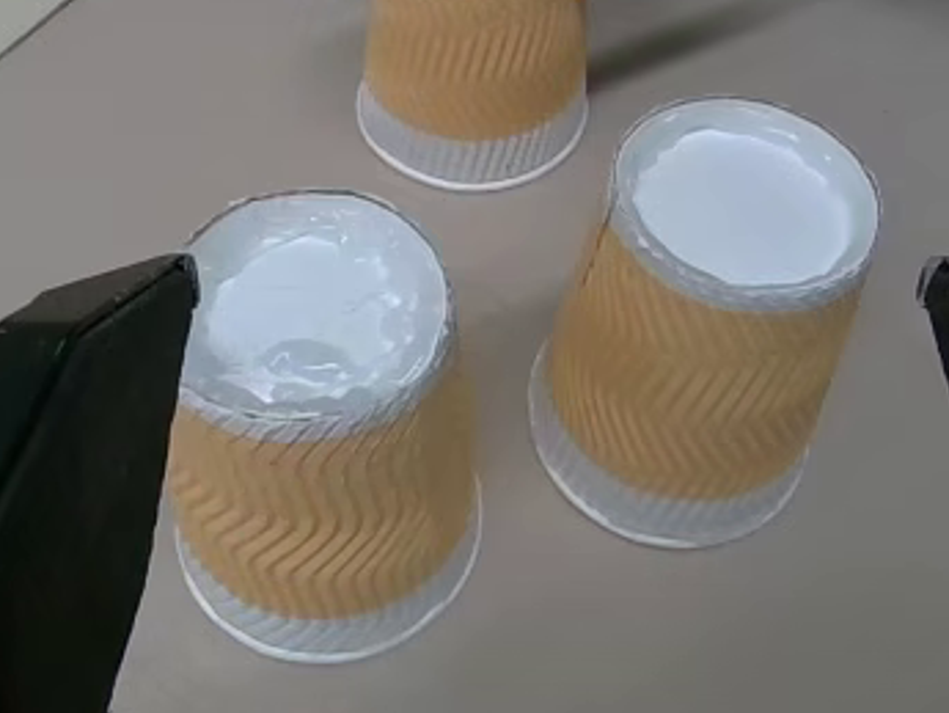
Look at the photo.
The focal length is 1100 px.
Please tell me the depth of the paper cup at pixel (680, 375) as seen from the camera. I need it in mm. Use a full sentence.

The paper cup at pixel (680, 375) lies at roughly 213 mm from the camera.

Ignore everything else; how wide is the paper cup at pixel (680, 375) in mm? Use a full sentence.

The width across the paper cup at pixel (680, 375) works out to 55 mm.

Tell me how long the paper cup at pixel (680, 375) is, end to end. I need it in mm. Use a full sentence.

Judging from the image, the paper cup at pixel (680, 375) is about 99 mm long.

